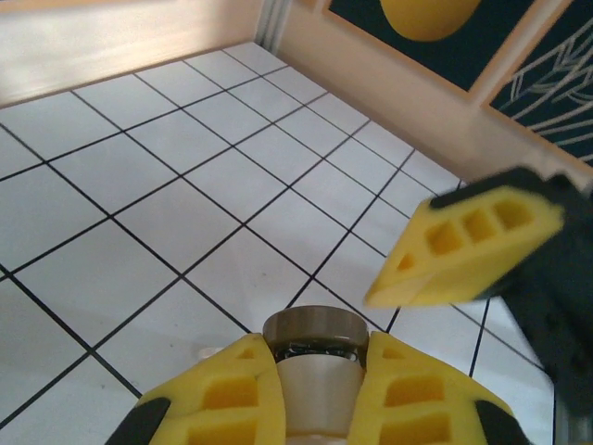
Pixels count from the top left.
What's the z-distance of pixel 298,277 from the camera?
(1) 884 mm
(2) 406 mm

2

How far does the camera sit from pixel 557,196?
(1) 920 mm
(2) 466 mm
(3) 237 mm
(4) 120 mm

4

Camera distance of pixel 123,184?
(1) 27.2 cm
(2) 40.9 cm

2

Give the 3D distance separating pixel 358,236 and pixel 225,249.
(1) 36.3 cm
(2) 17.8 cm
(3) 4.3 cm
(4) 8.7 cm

2

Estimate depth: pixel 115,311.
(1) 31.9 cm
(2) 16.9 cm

1

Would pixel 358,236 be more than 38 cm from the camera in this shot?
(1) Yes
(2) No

1

